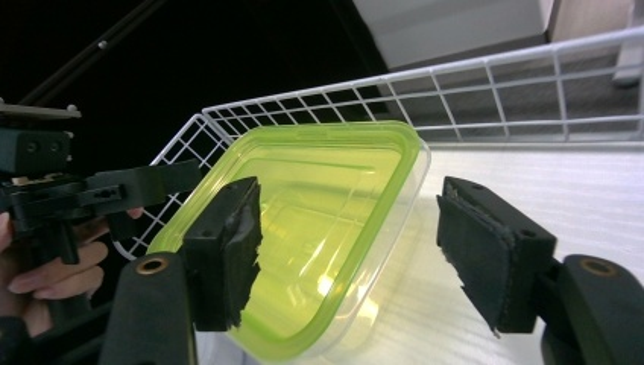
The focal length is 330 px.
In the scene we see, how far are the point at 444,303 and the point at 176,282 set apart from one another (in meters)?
0.115

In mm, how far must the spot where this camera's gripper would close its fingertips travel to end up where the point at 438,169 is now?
94

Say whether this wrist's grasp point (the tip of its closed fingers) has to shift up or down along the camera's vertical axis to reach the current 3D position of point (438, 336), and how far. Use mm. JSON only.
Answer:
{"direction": "down", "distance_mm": 56}

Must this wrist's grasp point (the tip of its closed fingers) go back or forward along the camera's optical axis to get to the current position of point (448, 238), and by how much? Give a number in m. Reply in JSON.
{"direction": "back", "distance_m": 0.021}

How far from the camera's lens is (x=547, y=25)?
4.345 feet

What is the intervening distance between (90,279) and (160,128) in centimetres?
97.8

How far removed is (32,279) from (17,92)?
3.109ft

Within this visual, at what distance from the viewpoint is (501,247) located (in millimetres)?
68

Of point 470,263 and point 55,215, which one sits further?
point 55,215

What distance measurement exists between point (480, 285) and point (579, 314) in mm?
24

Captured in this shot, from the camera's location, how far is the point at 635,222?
0.122m

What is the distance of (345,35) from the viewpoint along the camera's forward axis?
125.4cm

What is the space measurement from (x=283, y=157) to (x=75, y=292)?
0.173 meters

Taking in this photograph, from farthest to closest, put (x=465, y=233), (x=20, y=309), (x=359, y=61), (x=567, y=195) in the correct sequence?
(x=359, y=61)
(x=20, y=309)
(x=567, y=195)
(x=465, y=233)

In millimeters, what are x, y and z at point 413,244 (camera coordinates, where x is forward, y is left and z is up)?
(163, -46, -31)

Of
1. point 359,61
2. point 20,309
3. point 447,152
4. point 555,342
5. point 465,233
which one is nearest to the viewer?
point 555,342

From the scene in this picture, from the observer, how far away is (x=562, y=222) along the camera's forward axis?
0.439 feet

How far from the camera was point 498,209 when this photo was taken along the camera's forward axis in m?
0.076

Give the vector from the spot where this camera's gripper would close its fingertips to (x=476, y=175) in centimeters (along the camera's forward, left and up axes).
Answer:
(5.7, -7.1, 1.0)

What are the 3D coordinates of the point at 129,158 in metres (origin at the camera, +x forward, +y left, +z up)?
(1.047, 0.610, 0.074)

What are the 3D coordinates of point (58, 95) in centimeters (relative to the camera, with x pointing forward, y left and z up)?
(90.9, 73.0, 24.2)

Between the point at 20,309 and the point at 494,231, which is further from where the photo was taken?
the point at 20,309

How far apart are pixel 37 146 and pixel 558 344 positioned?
0.952 ft

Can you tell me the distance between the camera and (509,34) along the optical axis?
55.36 inches

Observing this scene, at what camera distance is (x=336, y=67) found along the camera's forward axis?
4.575 feet

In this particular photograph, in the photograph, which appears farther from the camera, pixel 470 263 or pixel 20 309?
pixel 20 309

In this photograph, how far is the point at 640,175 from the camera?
0.429ft
